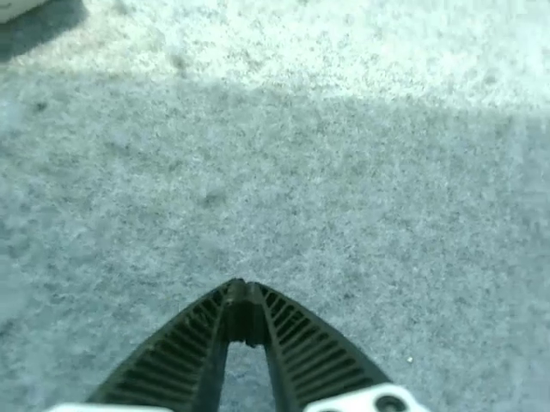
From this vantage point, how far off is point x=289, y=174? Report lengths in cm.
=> 16.0 cm
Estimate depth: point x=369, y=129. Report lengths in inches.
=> 6.8 in
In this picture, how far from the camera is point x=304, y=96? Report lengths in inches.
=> 6.7 in
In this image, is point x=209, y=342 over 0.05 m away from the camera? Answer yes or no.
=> yes
